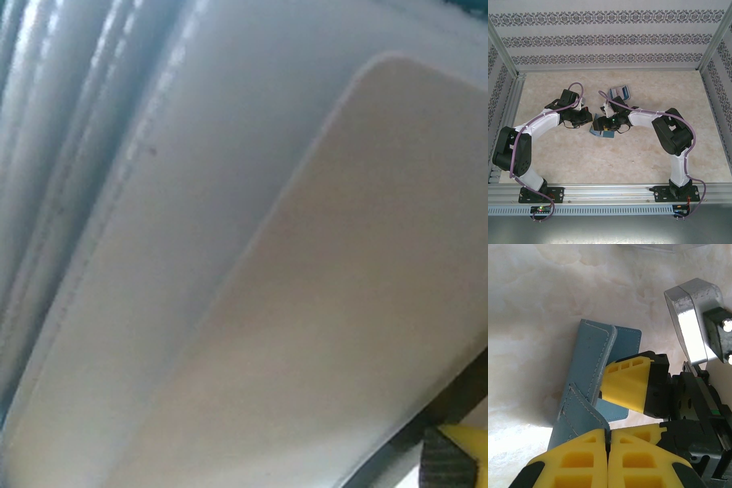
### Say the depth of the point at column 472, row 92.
about 5.8 centimeters

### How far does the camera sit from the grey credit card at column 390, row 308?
about 7.5 centimeters

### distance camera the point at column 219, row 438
about 8.2 centimeters

